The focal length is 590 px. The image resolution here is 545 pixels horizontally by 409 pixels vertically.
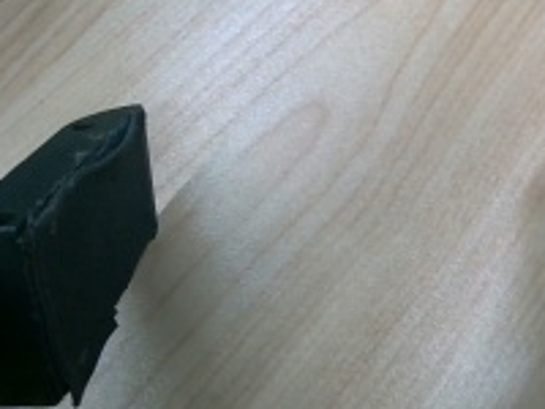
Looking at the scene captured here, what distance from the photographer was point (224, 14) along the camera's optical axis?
121 millimetres

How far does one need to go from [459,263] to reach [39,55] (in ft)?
0.297

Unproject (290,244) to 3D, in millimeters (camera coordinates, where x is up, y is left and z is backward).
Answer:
(-7, -3, -104)

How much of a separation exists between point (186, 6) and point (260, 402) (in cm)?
7.9

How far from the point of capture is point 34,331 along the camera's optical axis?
68 millimetres

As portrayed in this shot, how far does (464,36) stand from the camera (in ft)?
0.378

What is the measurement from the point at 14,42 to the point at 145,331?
0.215 feet

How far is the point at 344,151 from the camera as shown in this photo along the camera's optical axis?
0.109 meters

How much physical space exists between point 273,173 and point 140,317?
0.033 metres

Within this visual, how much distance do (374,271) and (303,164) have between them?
0.077ft

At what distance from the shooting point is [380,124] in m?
0.110

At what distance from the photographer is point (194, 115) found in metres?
0.114

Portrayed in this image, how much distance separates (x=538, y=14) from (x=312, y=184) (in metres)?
0.060

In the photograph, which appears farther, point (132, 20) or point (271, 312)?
point (132, 20)

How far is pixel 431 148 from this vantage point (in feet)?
0.353

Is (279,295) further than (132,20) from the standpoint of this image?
No

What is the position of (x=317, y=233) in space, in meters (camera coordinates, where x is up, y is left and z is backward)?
(-0.005, -0.008, -0.104)

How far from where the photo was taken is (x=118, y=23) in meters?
0.123

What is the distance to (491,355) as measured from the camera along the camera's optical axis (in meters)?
0.095

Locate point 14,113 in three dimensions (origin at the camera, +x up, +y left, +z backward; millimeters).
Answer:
(18, 49, -117)
